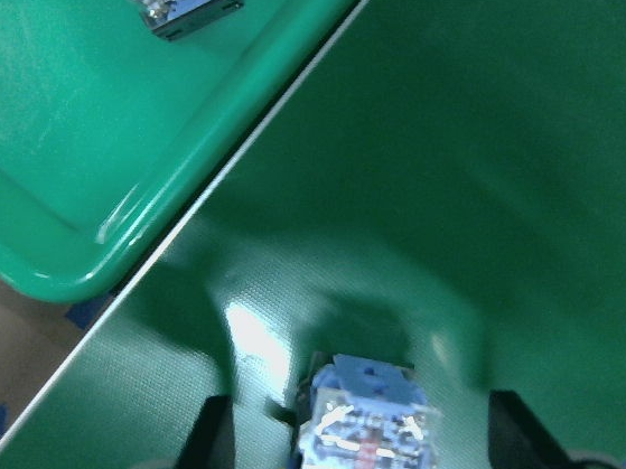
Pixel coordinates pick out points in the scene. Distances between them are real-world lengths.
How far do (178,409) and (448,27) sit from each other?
13.0 centimetres

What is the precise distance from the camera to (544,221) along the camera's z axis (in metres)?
0.143

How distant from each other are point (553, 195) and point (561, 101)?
25 millimetres

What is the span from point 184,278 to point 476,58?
98mm

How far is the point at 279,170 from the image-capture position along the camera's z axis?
0.140 metres

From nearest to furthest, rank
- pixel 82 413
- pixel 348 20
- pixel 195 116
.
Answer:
pixel 348 20
pixel 82 413
pixel 195 116

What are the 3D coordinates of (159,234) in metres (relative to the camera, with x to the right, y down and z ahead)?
(-0.057, 0.000, 0.194)

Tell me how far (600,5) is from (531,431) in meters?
0.110

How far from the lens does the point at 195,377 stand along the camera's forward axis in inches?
6.00

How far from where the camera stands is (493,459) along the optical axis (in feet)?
0.493

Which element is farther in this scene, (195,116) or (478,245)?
(195,116)

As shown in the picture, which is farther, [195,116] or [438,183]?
[195,116]

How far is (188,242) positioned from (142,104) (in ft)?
0.278

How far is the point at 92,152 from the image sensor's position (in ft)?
0.677

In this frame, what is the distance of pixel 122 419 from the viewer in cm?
15.5

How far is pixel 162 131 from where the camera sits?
0.205m

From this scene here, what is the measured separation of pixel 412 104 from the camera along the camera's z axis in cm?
13.7

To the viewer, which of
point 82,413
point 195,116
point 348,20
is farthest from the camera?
point 195,116

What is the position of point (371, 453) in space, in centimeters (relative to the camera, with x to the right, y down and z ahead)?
(1.6, 6.1, 14.5)

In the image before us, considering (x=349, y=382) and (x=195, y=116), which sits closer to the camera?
(x=349, y=382)

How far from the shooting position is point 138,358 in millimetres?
151

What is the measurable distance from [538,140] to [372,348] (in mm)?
73

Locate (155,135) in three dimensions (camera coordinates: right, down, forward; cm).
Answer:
(-6.2, -3.9, 20.5)
